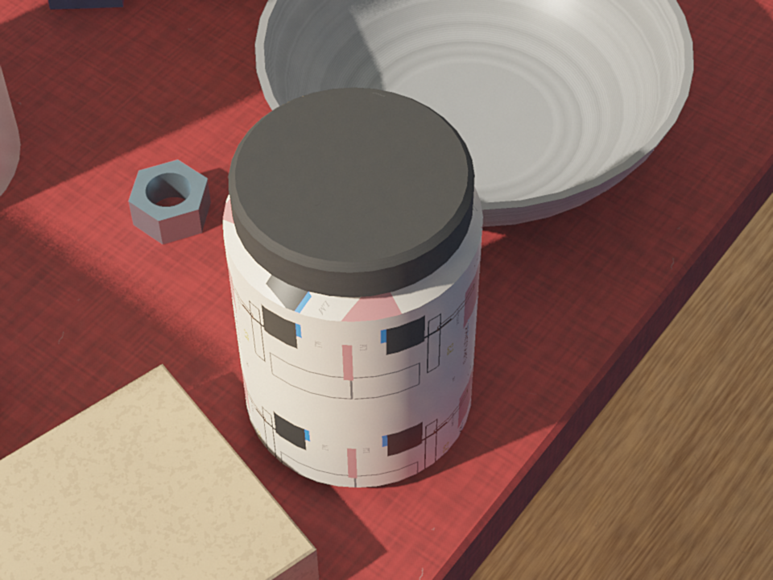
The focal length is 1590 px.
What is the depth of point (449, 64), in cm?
62.5
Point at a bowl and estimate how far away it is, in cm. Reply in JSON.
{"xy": [502, 82], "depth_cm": 61.8}
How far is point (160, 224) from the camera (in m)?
0.566
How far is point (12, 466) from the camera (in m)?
0.494
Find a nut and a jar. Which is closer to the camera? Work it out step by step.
Nut: at (167, 187), depth ≈ 58.4 cm
Jar: at (354, 283), depth ≈ 42.7 cm
Compare the depths: 42.7 < 58.4
Closer: jar
